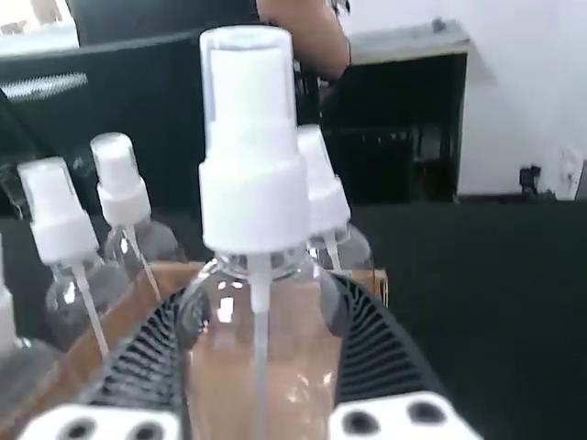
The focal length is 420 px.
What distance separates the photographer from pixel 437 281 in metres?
0.302

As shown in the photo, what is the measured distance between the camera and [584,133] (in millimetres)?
1265

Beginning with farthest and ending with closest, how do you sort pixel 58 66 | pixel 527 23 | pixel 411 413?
pixel 527 23 → pixel 58 66 → pixel 411 413

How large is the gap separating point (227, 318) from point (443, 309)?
0.216 metres

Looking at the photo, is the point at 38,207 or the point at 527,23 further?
the point at 527,23

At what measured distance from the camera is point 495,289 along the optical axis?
11.32 inches

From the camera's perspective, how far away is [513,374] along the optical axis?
227 millimetres

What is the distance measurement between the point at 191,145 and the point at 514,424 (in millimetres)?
630

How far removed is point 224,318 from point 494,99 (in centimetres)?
168.0

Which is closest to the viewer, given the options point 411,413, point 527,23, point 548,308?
point 411,413

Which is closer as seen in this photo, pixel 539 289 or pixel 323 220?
pixel 323 220

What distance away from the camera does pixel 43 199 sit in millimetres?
188

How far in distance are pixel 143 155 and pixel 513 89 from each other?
51.51 inches

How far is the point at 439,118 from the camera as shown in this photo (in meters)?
1.618

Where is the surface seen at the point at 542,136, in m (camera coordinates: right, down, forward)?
(0.869, -0.276, 1.429)

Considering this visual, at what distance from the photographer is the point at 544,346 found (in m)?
0.237

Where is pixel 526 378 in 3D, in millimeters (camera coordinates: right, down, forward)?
(127, 86, 223)

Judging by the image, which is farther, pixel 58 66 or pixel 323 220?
pixel 58 66

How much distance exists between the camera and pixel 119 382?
87mm

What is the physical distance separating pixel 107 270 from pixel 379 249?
0.692 feet

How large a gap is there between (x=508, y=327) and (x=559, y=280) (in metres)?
0.059

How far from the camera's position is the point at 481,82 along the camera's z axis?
153.4 cm

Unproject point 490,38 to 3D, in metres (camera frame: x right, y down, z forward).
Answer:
(0.697, -0.617, 1.443)
